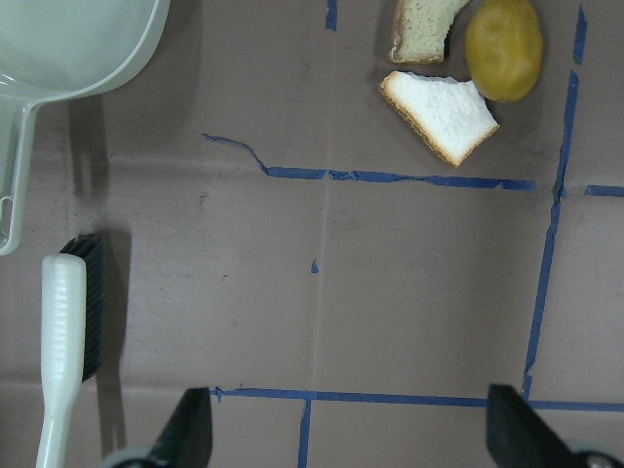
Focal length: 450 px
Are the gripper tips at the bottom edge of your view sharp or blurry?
Blurry

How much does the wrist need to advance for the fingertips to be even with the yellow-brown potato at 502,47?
Around 25.0 centimetres

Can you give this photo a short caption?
Kitchen items on a taped grey surface

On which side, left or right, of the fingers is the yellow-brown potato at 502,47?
Right

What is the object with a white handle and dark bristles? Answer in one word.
Brush

